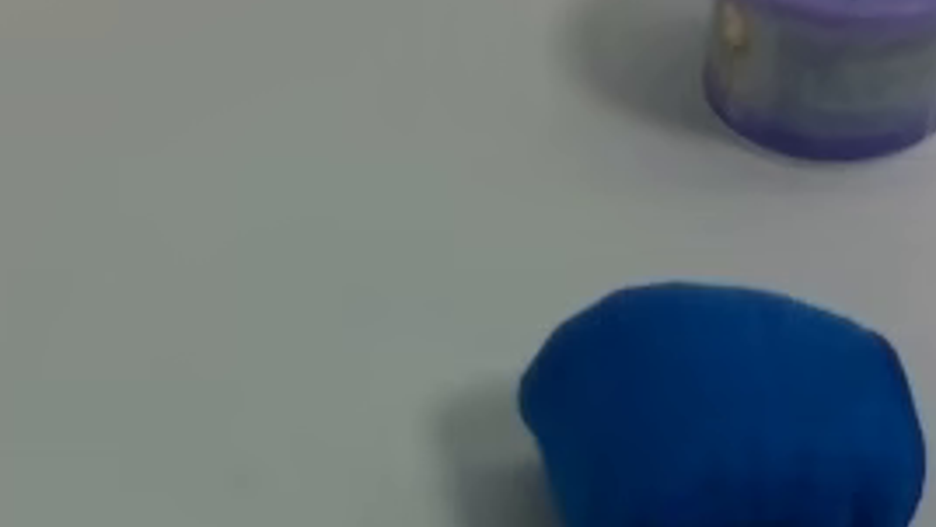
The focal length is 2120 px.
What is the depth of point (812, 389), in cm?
42.0
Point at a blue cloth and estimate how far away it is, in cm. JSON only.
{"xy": [703, 417], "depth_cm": 41.6}
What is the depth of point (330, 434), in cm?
49.4
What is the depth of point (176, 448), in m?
0.492
